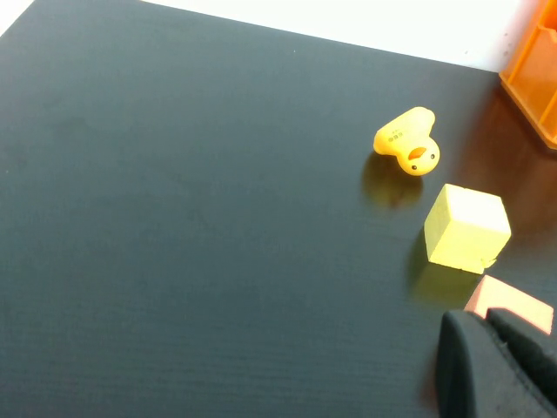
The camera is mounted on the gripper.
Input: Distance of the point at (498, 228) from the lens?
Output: ~30 cm
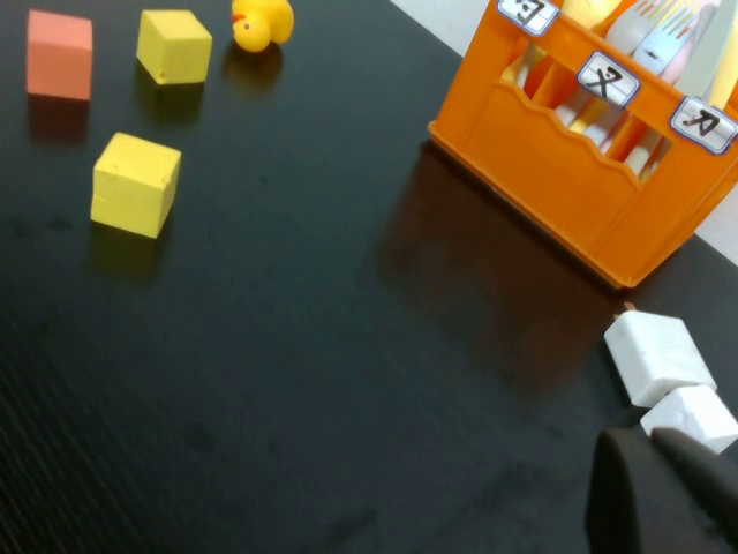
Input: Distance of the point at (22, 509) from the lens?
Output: ~25 cm
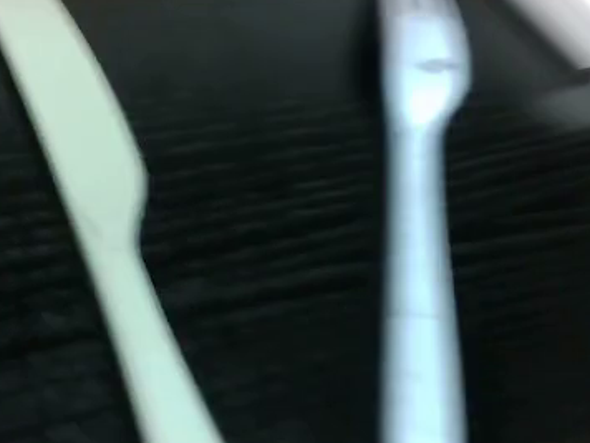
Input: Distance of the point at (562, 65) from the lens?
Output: ~37 cm
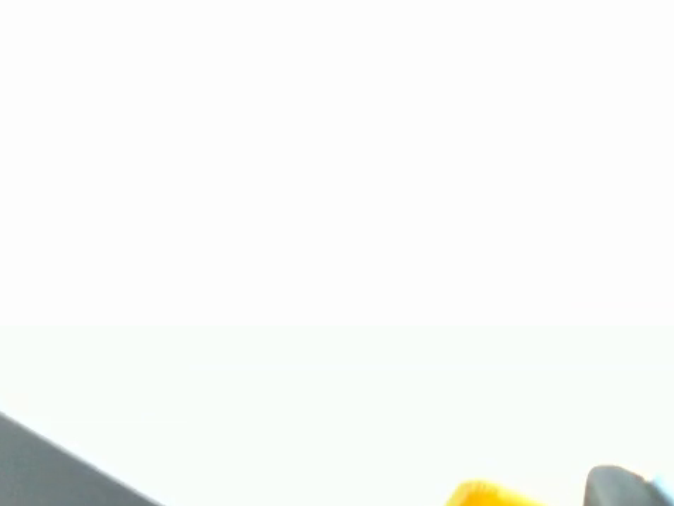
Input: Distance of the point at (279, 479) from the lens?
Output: ~40 cm
